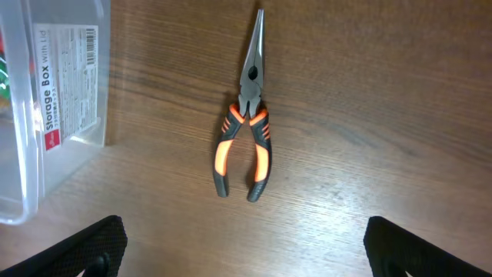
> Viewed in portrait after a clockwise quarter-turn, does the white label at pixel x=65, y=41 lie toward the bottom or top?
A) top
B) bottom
A
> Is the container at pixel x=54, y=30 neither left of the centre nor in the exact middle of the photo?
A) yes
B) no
B
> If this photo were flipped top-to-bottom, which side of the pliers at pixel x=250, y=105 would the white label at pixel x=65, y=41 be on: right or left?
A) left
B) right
A
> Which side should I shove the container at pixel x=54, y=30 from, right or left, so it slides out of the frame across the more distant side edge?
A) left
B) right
A
